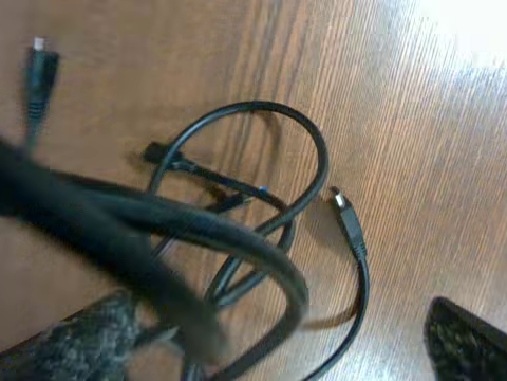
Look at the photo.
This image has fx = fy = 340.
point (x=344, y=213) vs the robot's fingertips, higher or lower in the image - Higher
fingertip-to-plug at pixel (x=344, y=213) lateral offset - Right 4 cm
